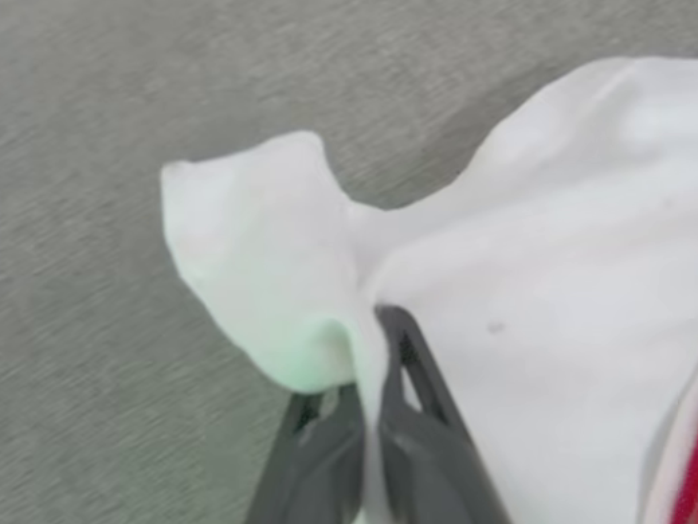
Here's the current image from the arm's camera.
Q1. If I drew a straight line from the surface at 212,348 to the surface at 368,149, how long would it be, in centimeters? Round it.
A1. Around 7 cm

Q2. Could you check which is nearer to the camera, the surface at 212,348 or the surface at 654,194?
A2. The surface at 654,194

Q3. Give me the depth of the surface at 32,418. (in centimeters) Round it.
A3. Around 18 cm

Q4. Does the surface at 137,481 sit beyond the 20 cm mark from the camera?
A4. No

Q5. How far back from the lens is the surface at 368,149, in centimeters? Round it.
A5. Around 17 cm

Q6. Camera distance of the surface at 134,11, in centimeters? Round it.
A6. Around 19 cm

